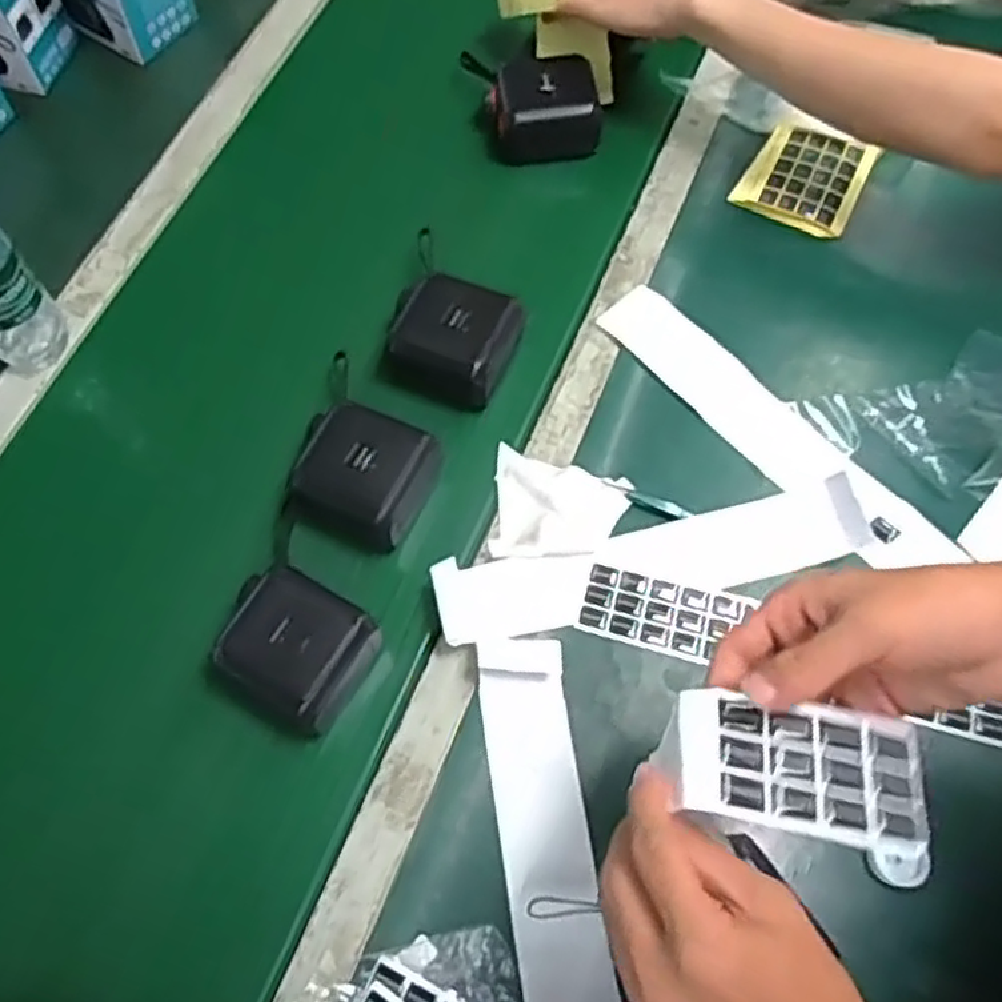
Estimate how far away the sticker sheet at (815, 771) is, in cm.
38.0
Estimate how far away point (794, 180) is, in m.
0.77
